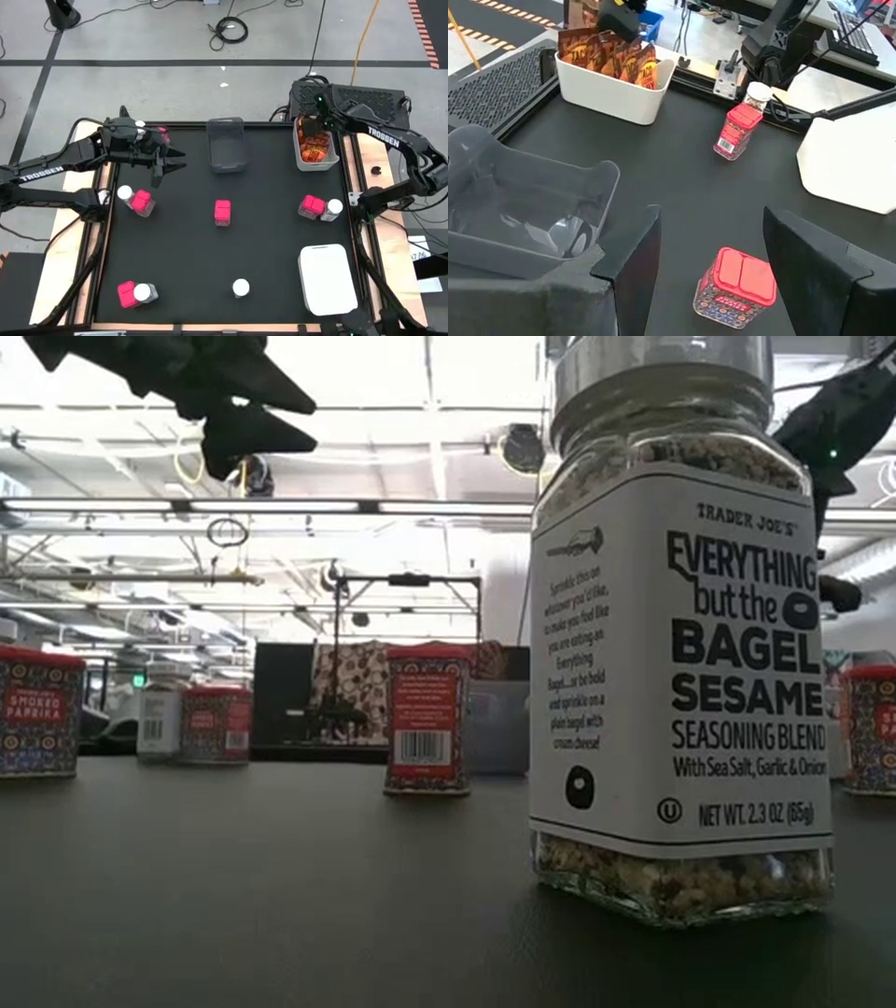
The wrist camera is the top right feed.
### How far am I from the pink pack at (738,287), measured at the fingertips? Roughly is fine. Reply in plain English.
0.22 meters.

